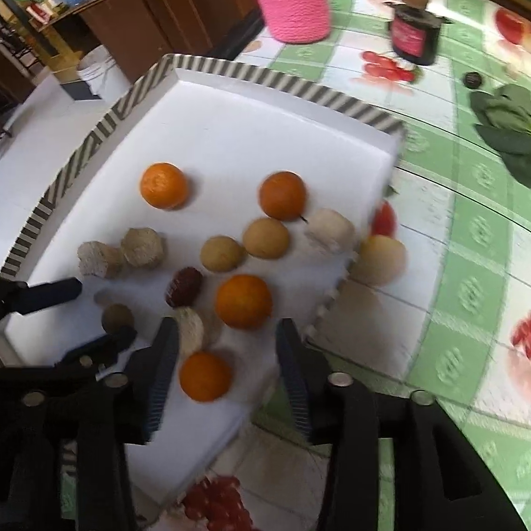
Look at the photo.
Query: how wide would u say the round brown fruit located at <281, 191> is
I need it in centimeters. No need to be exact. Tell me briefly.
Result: 3 cm wide.
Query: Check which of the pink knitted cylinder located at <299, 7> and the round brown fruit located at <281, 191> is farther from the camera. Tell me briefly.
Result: The pink knitted cylinder is further.
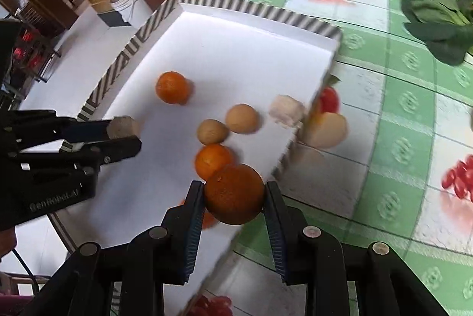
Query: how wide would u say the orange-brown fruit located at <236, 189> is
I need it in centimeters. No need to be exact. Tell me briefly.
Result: 3 cm wide.
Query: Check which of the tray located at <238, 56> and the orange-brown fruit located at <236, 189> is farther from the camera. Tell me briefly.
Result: The tray is further.
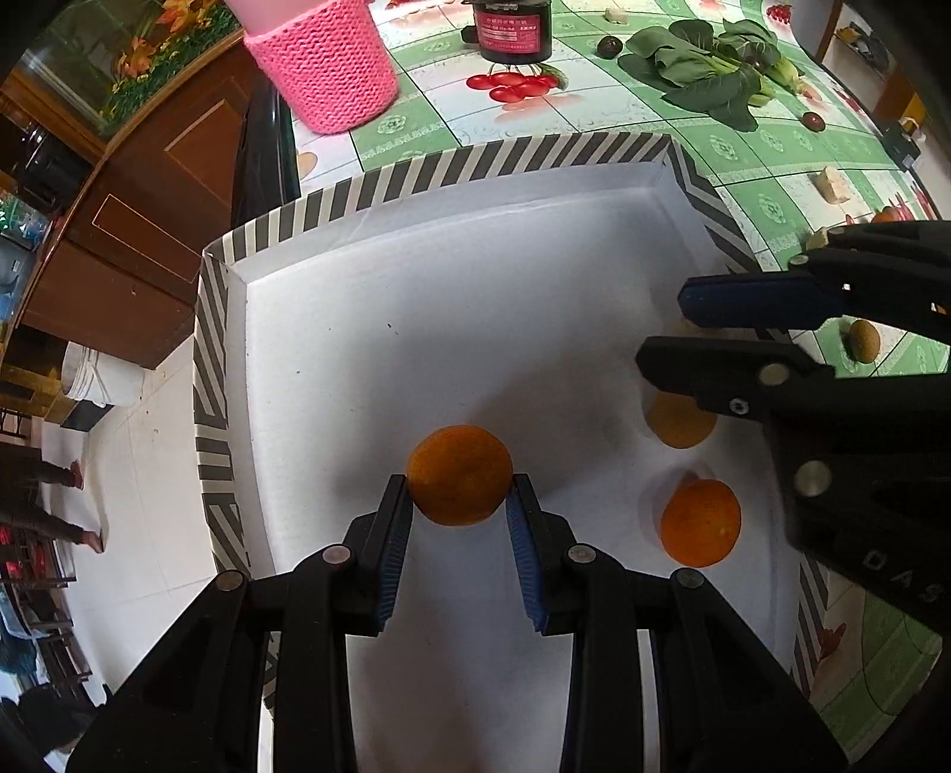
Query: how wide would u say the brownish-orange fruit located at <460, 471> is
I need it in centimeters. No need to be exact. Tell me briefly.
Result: 3 cm wide.
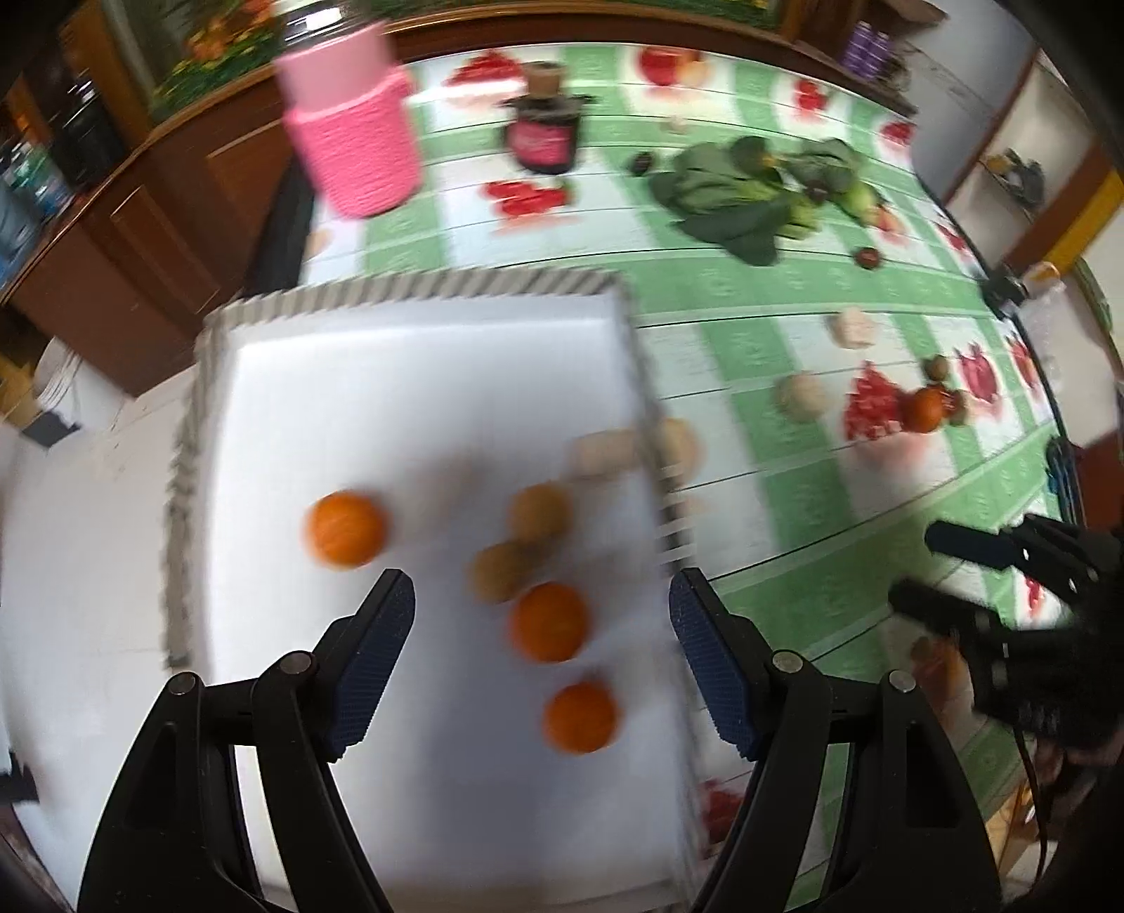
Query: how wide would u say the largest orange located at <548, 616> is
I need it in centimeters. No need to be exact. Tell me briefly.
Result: 3 cm wide.
